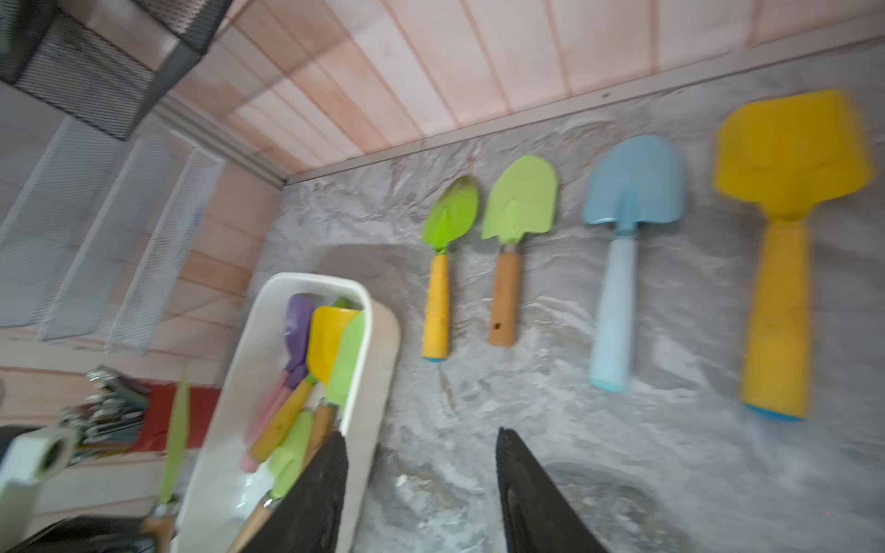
in the frame, does the blue shovel seen at (x=640, y=175) sit left or right of the yellow shovel seen at (x=785, y=135)?
Answer:
left
Determine whether a 9.4 centimetres forward translation of the gripper moves the fingertips beyond the point level with the blue shovel seen at (x=640, y=175). Write 1 for yes and 0 for no.
Answer:
0
With a forward move of 30 centimetres, do the fingertips end up beyond where they'd be level with the yellow shovel seen at (x=785, y=135)? Write 1 for yes and 0 for no.
Answer:
1
